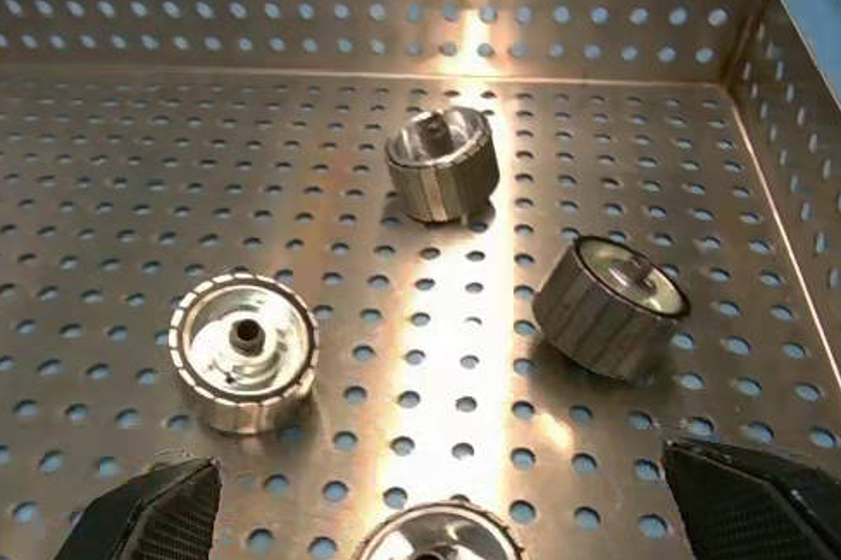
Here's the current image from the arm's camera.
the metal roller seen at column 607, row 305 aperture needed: 3.7 centimetres
